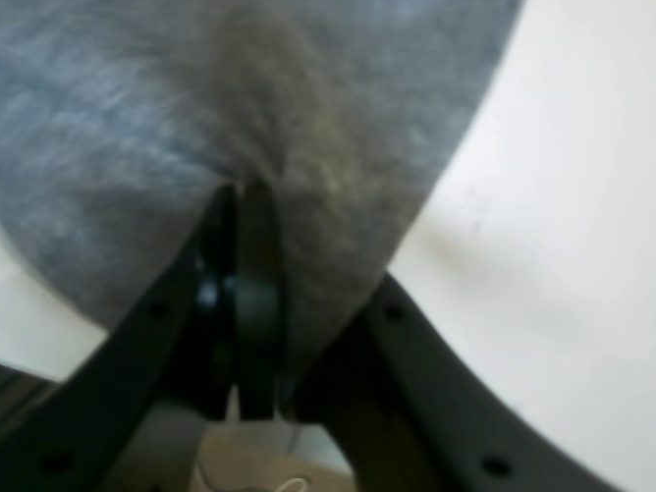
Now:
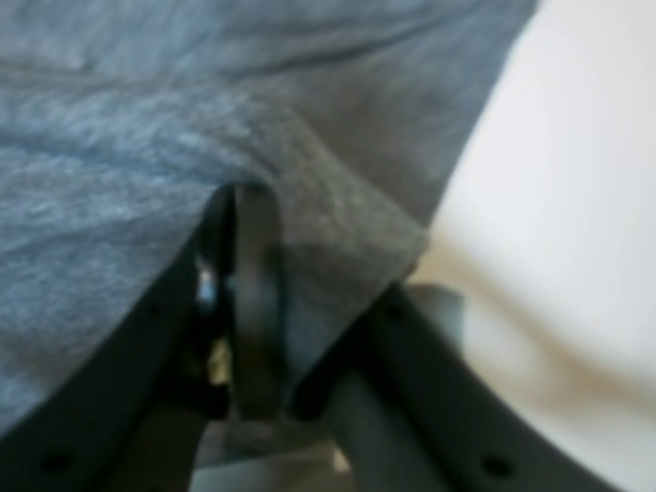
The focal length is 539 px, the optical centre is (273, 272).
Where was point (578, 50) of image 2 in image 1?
out of view
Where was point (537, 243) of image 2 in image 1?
[610, 269]
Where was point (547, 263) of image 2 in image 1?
[611, 285]
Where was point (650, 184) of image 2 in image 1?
out of view
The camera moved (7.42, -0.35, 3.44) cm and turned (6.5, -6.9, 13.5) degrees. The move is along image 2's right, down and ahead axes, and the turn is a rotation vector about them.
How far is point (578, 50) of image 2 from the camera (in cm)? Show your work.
Match in image 1: out of view, so can't triangulate
Estimated depth: about 13.9 cm
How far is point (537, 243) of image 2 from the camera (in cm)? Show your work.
Match in image 1: (610, 269)
Lens distortion: small
With the camera's turn undone = (610, 269) rotated by (-6.5, 6.9, -13.5) degrees = (703, 239)
Disparity in x = 703 - 537 = 166 px
Pixels from centre = 703 - 273 = 430 px
Depth = (focal length * move right - pixels from centre * move ahead) / disparity = (539 * 7.42 - 430 * 3.44) / 166 = (3999.38 - 1479.2) / 166 = 2520.18 / 166 = 15.2 cm
